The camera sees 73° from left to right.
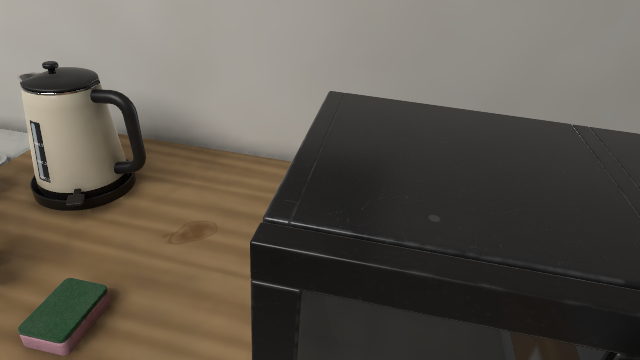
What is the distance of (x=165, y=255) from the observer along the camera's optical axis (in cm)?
70.5

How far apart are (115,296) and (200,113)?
48.0cm

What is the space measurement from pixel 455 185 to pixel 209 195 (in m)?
0.552

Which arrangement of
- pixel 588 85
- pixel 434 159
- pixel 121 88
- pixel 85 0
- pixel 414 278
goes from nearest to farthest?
pixel 414 278, pixel 434 159, pixel 588 85, pixel 85 0, pixel 121 88

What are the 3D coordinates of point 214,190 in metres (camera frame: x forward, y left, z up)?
(0.874, 0.212, -0.021)

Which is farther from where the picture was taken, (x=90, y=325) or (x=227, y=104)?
(x=227, y=104)

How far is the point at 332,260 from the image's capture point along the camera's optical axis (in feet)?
1.100

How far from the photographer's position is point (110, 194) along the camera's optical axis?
2.641 ft

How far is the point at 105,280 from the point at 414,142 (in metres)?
0.494

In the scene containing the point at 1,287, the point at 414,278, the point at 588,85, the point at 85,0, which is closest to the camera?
the point at 414,278

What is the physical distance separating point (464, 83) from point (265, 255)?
2.087 ft

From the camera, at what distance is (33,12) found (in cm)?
93.7

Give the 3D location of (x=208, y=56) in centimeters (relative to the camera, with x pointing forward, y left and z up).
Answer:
(91.1, 23.4, 25.9)

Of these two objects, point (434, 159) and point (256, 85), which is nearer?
point (434, 159)

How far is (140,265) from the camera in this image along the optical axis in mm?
682

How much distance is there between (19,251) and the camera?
68.9 cm

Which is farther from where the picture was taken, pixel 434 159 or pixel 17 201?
pixel 17 201

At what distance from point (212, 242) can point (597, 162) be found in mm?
571

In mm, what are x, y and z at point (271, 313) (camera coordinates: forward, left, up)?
(380, 42, -117)

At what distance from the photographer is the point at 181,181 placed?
89.3 cm

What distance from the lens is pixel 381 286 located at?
0.339 metres

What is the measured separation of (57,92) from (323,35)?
1.555 feet

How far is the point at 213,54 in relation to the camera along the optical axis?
0.906 meters
